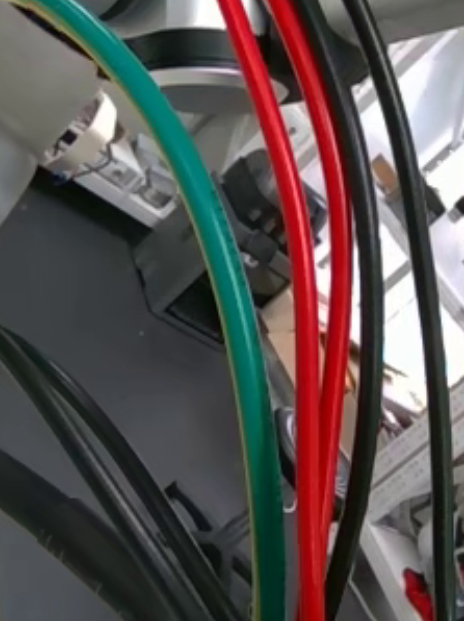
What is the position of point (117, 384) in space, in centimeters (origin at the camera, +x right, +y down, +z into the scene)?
(-31.4, 20.7, 232.3)

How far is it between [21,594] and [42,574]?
0.080 m

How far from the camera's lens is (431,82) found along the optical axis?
3580 millimetres

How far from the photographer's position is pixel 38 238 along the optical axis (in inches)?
100.99

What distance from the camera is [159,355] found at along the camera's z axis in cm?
265.2

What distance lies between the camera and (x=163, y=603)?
89 millimetres

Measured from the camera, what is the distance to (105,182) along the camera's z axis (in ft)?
9.567

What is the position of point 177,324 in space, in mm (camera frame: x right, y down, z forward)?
(-184, 48, 2909)

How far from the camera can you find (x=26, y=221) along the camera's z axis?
2.567 metres

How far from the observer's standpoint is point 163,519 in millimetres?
95

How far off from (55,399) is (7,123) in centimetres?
180.3

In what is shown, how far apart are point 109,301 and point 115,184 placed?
50.9 cm

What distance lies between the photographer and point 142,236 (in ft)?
10.344

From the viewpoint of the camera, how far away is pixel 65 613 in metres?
1.623

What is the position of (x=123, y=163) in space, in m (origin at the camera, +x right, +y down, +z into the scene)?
(-0.371, -0.513, 2.916)
